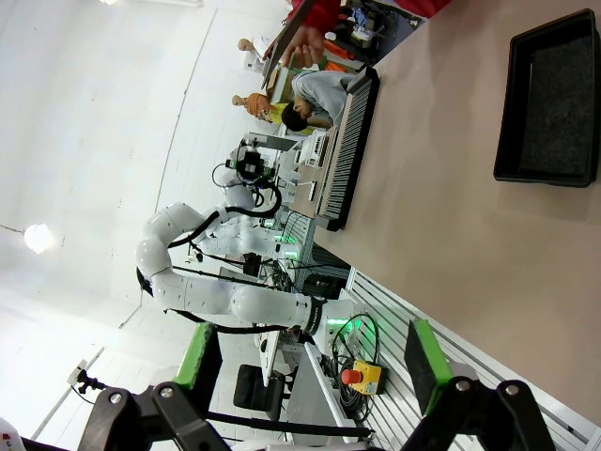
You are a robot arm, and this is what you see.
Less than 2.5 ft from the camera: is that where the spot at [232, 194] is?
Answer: No
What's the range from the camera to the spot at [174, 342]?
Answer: 14.6 ft
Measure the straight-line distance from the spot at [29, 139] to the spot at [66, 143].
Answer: 2.6 ft
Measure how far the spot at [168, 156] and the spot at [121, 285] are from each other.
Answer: 7.6 ft
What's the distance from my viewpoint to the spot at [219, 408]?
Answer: 10.4 ft
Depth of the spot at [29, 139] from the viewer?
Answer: 14.0 ft
